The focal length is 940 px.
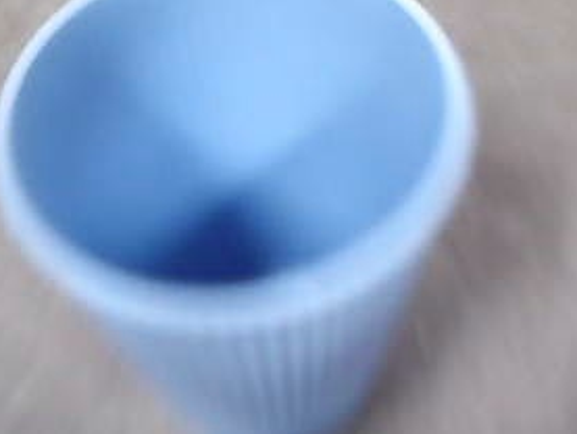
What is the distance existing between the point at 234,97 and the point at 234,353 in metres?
0.06

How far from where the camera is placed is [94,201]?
0.628ft

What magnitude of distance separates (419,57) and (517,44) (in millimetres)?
149

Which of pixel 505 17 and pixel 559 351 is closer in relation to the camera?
pixel 559 351

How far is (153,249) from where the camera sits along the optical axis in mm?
218

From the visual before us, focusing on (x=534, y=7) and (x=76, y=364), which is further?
(x=534, y=7)

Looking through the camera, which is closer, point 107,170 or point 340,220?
point 107,170

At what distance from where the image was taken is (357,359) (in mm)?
186

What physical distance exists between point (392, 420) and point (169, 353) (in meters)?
0.10

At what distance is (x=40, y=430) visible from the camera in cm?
24.4

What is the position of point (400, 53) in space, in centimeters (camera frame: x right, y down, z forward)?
(2.0, -3.0, 16.9)

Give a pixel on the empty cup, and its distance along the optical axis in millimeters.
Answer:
[236,186], 218 millimeters

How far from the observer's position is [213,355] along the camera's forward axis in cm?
15.7

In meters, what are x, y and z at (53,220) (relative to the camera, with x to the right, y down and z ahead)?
(-0.044, 0.001, 0.174)

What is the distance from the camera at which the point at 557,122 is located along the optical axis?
286mm

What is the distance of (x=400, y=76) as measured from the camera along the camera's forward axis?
6.71 inches

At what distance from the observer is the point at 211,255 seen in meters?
0.23

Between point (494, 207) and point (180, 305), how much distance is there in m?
0.15
